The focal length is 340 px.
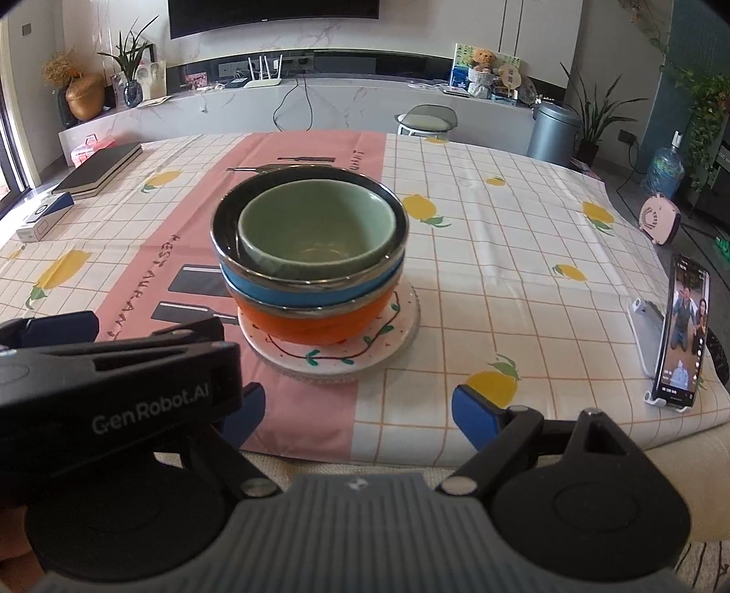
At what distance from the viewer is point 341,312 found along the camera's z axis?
19.1cm

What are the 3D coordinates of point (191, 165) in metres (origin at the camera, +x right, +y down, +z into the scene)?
(-0.305, -0.257, 0.528)

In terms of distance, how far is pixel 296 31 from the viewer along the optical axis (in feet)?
4.592

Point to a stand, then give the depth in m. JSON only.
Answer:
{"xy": [647, 339], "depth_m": 0.284}

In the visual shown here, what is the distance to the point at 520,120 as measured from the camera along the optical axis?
1489 mm

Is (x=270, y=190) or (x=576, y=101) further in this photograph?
(x=576, y=101)

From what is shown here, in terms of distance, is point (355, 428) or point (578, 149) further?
point (578, 149)

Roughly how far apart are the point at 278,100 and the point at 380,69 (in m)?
0.611

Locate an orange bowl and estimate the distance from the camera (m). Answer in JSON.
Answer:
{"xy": [319, 321], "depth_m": 0.192}

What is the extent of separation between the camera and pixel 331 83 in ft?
4.852

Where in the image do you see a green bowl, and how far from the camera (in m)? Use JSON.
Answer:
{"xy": [315, 228], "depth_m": 0.237}

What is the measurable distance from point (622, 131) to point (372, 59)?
1.731 meters

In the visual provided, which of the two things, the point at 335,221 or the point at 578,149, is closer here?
the point at 335,221

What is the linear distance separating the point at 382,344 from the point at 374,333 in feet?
0.046

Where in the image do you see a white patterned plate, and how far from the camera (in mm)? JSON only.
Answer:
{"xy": [328, 354], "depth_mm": 246}

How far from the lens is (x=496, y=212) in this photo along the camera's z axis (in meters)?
0.448

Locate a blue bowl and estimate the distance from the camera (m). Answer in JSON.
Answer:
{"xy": [315, 285], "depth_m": 0.170}

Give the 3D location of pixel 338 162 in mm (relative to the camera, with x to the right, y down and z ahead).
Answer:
(-35, -239, 527)

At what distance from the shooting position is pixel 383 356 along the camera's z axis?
0.793 ft

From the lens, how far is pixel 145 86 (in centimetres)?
148.3

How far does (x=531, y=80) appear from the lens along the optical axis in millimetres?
1491

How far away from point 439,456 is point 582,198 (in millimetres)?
564
